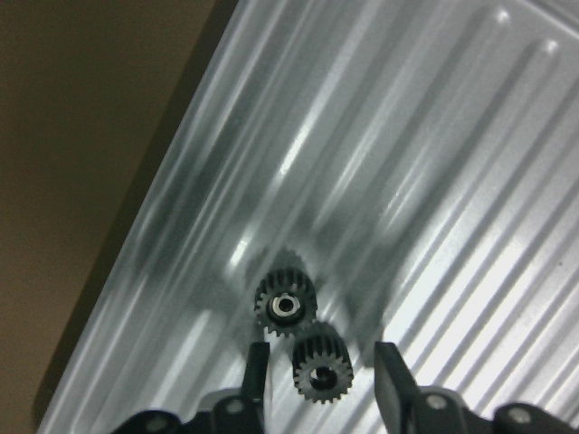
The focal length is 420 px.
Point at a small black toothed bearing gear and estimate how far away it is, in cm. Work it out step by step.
Position in the image: (286, 305)
Opposite edges: (280, 269), (289, 334)
Apparent size = sqrt((289 - 280)**2 + (334 - 269)**2) = 66 px
Actual size ~ 2.2 cm
Depth = focal length * actual size / apparent size = 420 * 2.2 / 66 = 14.0 cm
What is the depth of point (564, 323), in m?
0.15
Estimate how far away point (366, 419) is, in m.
0.16
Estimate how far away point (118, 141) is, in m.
0.14
